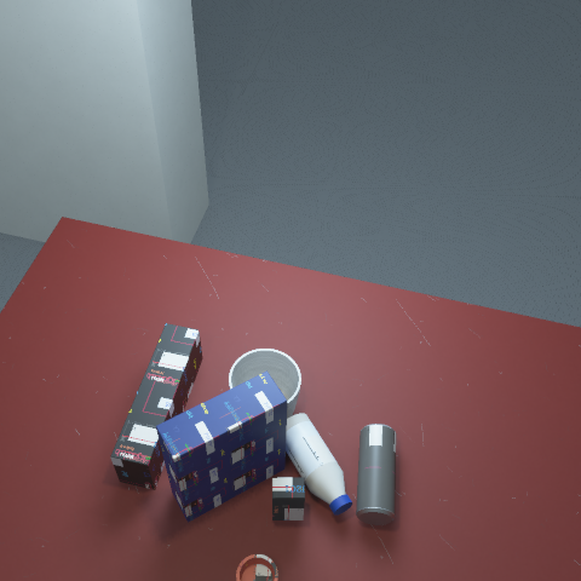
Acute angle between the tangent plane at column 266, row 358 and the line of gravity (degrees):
4
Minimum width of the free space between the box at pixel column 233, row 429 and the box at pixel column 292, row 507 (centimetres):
3
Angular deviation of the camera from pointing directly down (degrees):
39
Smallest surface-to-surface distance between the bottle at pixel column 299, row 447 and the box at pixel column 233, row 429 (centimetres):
1
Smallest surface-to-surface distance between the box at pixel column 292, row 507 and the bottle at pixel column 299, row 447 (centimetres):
1
